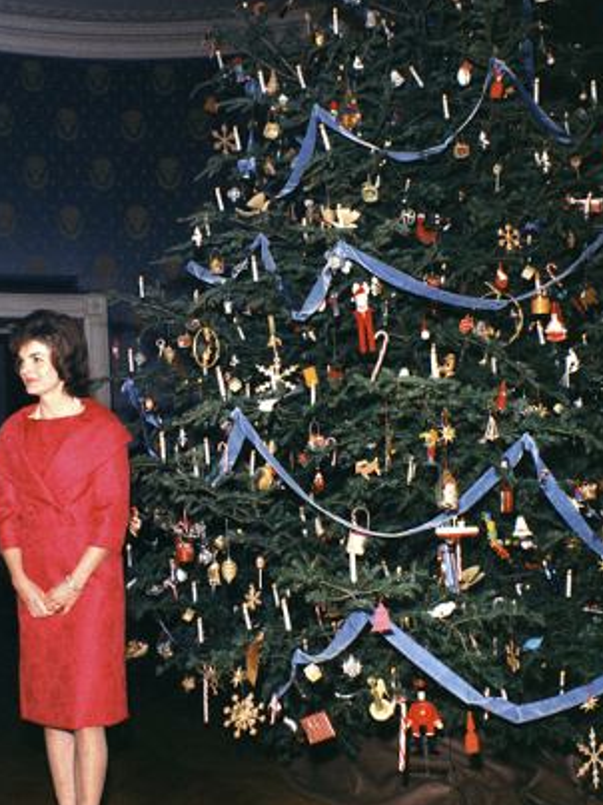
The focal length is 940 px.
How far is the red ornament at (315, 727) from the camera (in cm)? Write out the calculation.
Opposite edges: (312, 713), (323, 741)
True size ≈ 8.9 cm
Size in pixels = sqrt((323 - 312)^2 + (741 - 713)^2) = 30 px
Depth = focal length * true size / size in pixels = 940 * 8.9 / 30 = 278.9 cm
